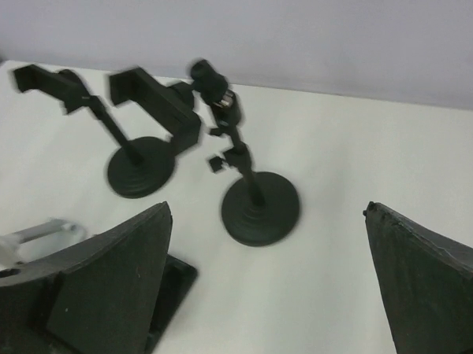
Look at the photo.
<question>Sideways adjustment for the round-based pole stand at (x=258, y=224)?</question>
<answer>left 0.017 m</answer>
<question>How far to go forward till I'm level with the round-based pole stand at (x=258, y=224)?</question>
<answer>~0.149 m</answer>
